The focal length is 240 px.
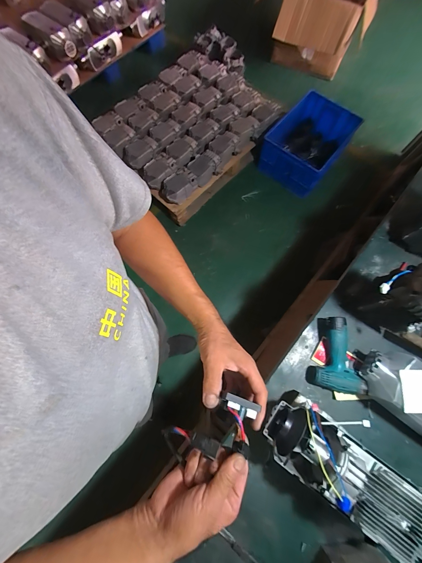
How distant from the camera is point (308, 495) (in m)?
0.607

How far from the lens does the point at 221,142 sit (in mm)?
1468

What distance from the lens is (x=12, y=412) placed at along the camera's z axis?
149 mm

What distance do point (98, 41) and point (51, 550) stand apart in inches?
101.41

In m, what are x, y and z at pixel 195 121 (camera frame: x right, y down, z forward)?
(-0.100, -1.047, 1.569)

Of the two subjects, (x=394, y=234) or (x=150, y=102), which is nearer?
(x=394, y=234)

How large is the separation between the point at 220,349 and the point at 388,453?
2.141ft

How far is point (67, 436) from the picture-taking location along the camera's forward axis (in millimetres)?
197

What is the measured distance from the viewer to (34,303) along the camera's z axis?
0.165 m

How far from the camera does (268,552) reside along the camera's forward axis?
0.577 meters

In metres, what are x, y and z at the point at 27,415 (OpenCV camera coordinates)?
(-0.121, 0.089, 0.157)

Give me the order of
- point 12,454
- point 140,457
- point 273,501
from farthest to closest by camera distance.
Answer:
point 140,457 → point 273,501 → point 12,454

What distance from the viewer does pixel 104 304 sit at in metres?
0.229

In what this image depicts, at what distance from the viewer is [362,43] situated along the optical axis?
1698 mm

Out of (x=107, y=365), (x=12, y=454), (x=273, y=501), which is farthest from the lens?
(x=273, y=501)

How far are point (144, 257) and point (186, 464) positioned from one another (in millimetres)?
303

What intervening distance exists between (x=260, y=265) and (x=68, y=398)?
1.391m

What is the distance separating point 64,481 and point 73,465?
12 millimetres

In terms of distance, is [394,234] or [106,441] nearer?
[106,441]

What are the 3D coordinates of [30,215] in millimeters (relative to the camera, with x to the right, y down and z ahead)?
(-131, -48, 173)

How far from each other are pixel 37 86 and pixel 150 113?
1.753 metres

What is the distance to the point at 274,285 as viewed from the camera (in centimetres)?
143.3

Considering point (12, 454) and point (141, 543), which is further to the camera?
point (141, 543)
